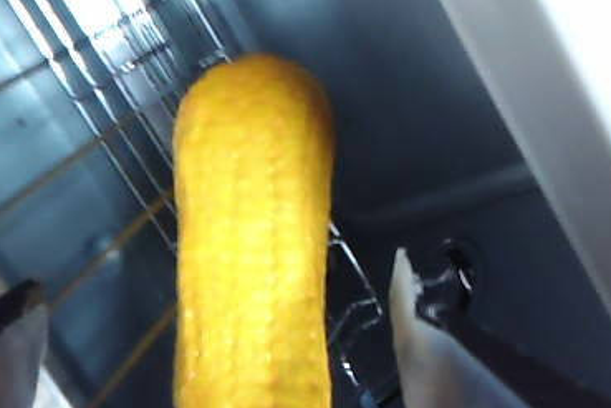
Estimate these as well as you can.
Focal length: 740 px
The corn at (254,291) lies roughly 1 centimeter from the fingertips.
